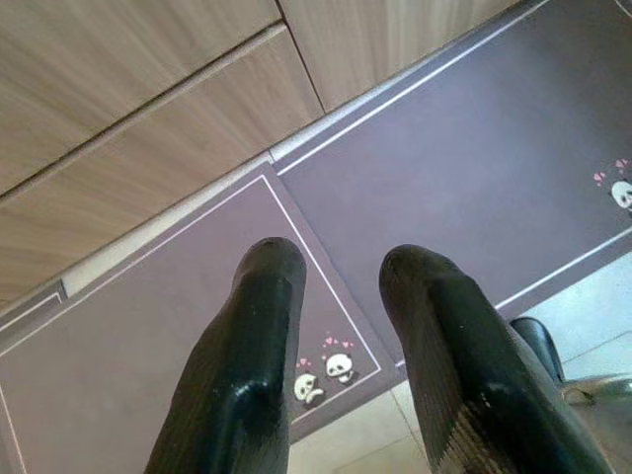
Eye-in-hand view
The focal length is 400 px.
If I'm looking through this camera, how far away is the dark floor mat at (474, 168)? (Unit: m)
0.666 m.
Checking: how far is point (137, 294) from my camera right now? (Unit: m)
0.754 m.
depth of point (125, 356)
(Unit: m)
0.745 m.
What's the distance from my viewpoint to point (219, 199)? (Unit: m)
0.742 m.
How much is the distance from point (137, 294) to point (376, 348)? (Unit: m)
0.450 m.
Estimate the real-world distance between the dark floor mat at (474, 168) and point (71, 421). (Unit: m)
0.861 m.
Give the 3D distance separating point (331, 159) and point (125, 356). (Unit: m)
0.523 m.
